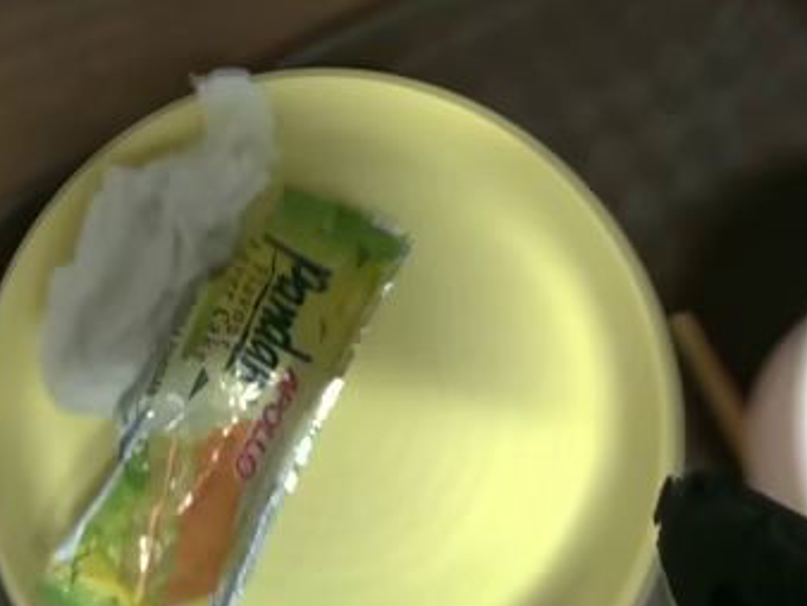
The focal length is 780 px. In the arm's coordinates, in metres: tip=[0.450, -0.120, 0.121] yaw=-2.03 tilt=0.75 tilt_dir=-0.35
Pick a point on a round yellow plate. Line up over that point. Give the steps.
Round yellow plate: at (461, 549)
Going straight down, the gripper lands at: (331, 489)
Error right in the image ≈ 0.034 m
Error up in the image ≈ -0.015 m
Image right, in the arm's axes = (cos(yaw), sin(yaw)) = (cos(-2.03), sin(-2.03)) = (-0.443, -0.896)
Image up, in the arm's axes = (-sin(yaw), cos(yaw)) = (0.896, -0.443)
Move = error right × image right + error up × image up = 0.034 × (-0.443, -0.896) + (-0.015) × (0.896, -0.443) = (-0.029, -0.024) m
New position = tip + move = (0.450, -0.120) + (-0.029, -0.024) = (0.421, -0.144) m
Length of the move = √((-0.029)² + (-0.024)²) = 0.038 m
Lined up before the move (within 0.02 m)? 0.038 ≥ 0.02, so no
